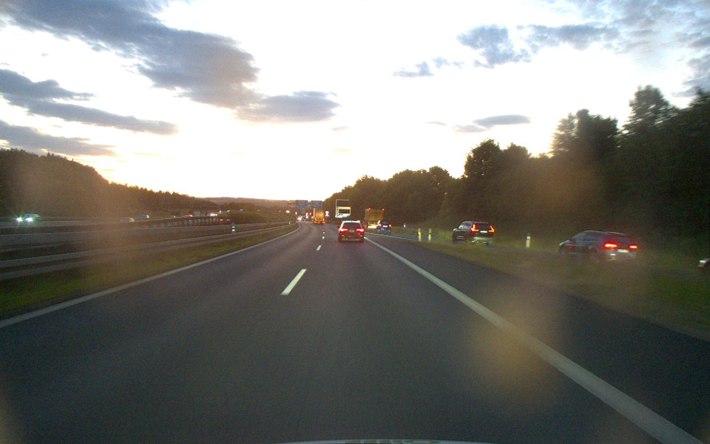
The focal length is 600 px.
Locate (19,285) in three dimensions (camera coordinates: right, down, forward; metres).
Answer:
(-6.29, 1.17, 10.99)

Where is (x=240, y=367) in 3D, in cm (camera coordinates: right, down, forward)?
(-124, 147, 615)

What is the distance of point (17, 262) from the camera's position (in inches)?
494

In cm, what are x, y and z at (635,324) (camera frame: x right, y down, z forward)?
(412, 151, 894)

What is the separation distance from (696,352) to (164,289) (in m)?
10.2

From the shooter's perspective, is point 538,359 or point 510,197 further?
point 510,197

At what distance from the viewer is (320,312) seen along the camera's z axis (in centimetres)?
1004

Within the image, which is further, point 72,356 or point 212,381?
point 72,356

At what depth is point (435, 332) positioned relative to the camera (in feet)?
27.2

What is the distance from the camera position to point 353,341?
754cm

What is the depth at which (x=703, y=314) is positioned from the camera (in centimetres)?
1030

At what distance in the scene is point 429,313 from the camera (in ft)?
32.4

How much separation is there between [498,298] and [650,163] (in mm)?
31504

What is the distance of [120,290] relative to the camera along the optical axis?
41.9 ft

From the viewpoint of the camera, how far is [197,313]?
31.5ft

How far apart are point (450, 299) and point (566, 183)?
38.5 m

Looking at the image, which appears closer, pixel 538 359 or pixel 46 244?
pixel 538 359

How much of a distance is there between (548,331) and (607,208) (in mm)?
35796

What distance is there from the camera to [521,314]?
9.94 metres

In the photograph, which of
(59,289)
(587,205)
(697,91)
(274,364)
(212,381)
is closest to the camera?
(212,381)

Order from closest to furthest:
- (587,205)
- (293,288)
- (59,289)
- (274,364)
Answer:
(274,364), (59,289), (293,288), (587,205)

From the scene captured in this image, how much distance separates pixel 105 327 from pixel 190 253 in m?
14.9

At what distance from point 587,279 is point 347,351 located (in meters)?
10.6
